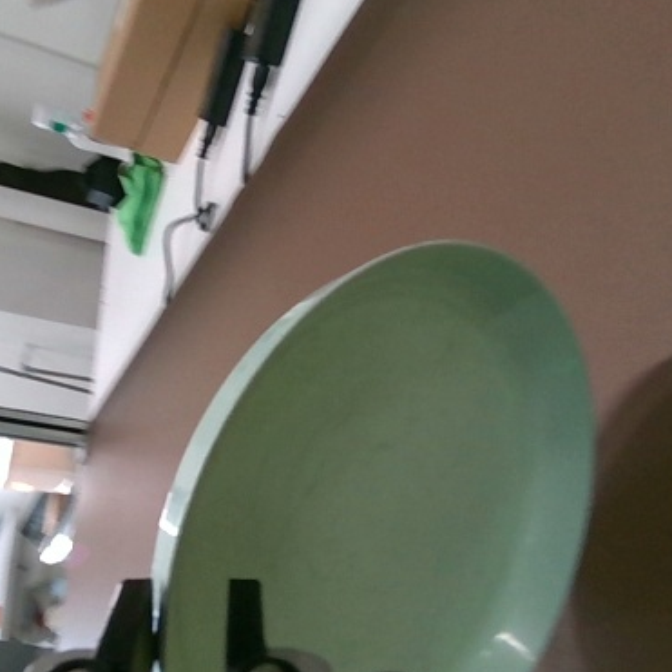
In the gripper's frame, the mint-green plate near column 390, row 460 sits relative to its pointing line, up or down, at 0.029 m up.
